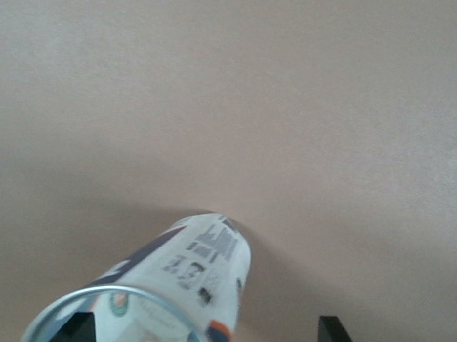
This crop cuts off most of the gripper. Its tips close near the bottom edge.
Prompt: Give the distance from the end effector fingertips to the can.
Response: 3.1 cm

